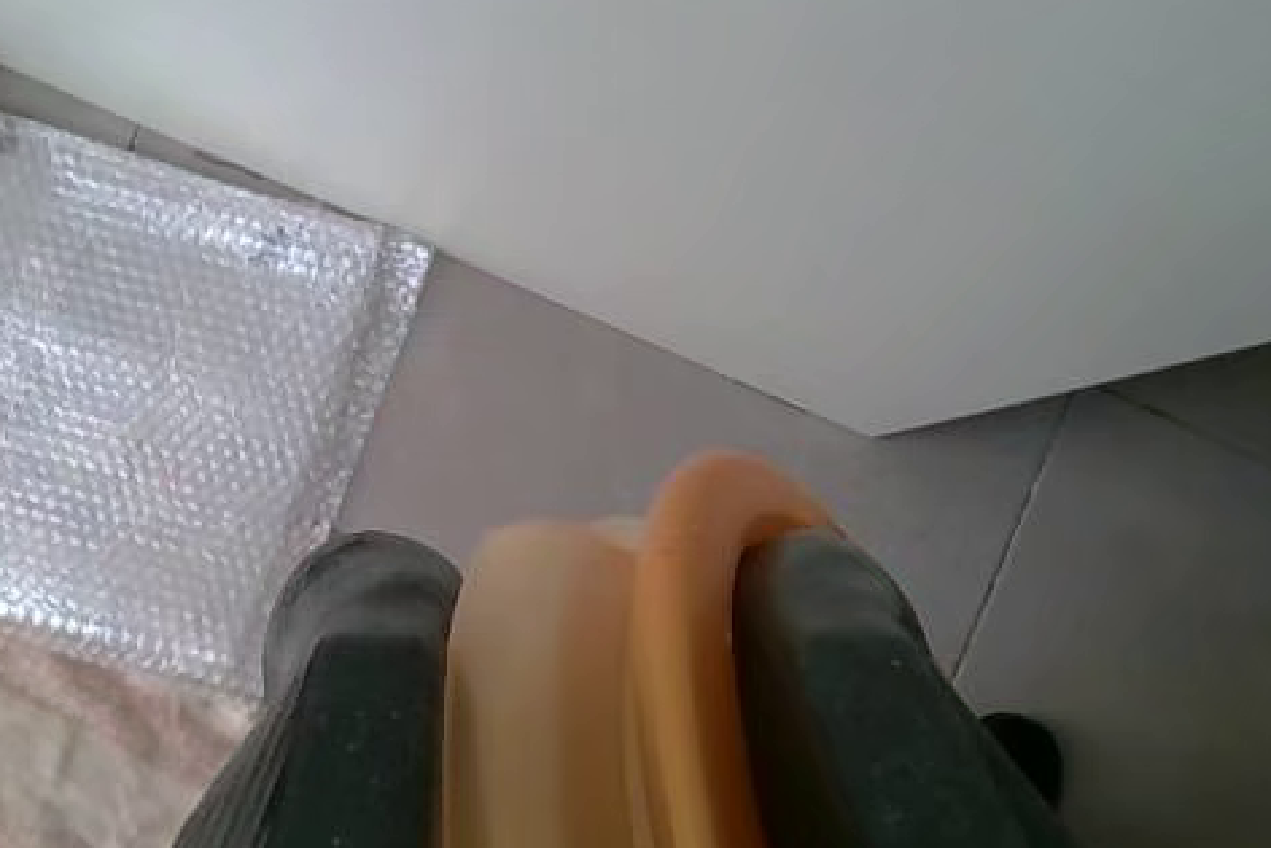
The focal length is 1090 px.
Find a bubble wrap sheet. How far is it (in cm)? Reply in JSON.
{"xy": [82, 410], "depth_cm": 61.5}
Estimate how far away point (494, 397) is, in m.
0.64
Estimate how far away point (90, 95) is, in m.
0.60
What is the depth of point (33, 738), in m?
0.62
